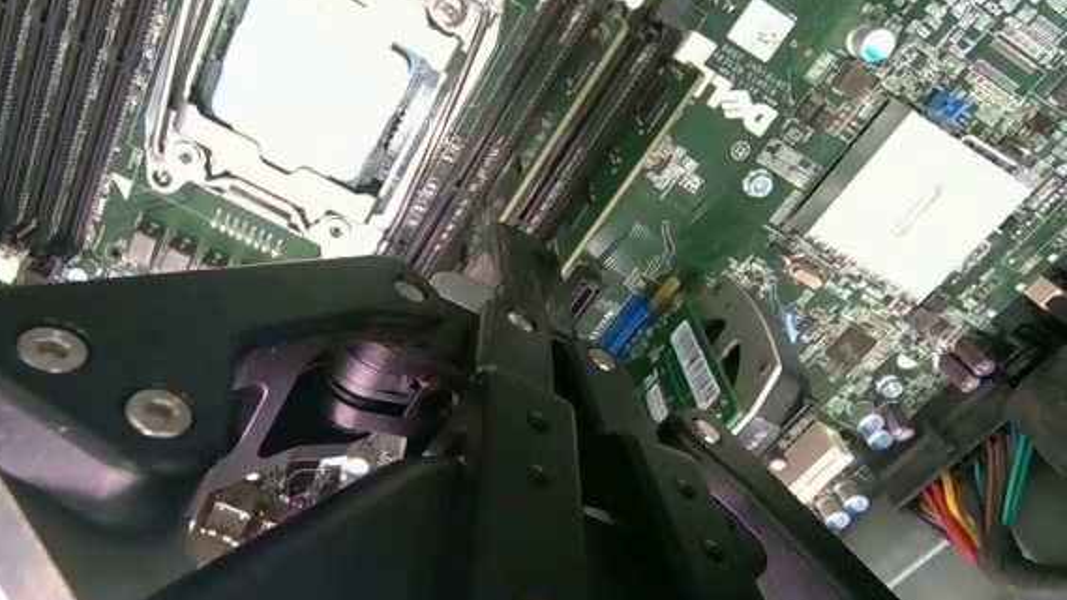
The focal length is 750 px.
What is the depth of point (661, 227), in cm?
21.7
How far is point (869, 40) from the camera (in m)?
0.18
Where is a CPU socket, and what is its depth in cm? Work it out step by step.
Position in the image: (327, 57)
Edges: (176, 20), (453, 118)
Size in pixels = √((453 − 176)² + (118 − 20)²) = 294 px
Actual size ≈ 7.5 cm
Depth = focal length × actual size / size in pixels = 750 × 7.5 / 294 = 19.1 cm
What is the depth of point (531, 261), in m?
0.15
